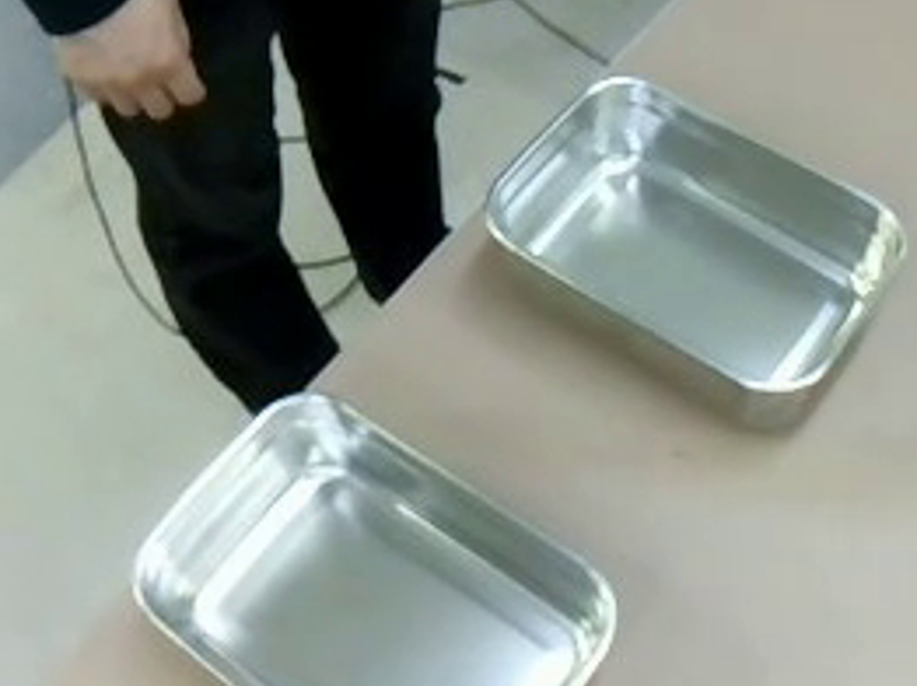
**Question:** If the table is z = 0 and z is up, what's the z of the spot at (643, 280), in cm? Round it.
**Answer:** about 0 centimetres

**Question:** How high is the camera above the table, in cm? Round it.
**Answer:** about 54 centimetres

